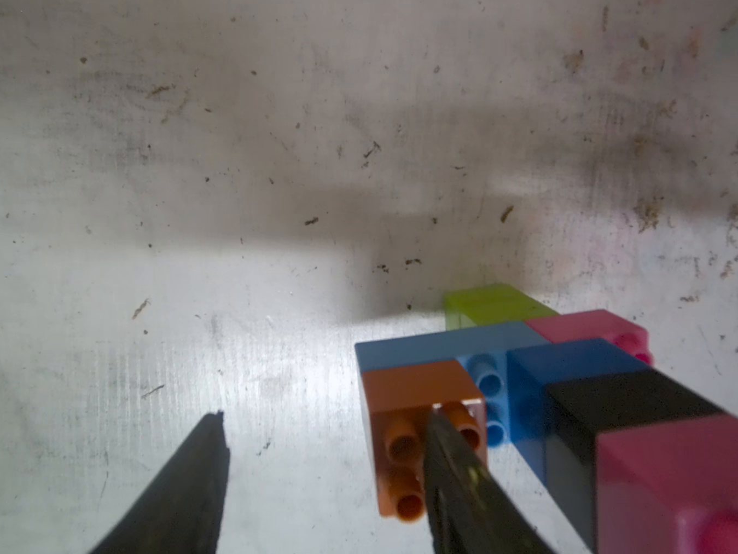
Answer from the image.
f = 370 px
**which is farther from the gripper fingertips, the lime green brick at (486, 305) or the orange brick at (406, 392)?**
the lime green brick

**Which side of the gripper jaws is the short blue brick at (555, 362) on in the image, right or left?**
right

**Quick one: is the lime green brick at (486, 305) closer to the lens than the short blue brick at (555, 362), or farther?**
farther

